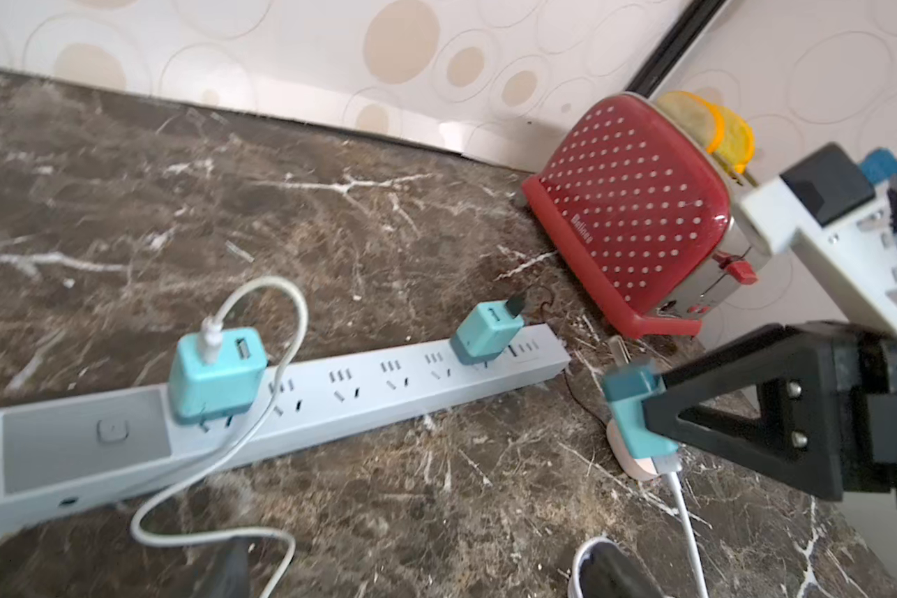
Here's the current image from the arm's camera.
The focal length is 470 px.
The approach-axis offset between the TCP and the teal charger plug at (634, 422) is 14 centimetres.
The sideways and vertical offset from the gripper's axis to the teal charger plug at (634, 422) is 12 centimetres to the right and 8 centimetres down.
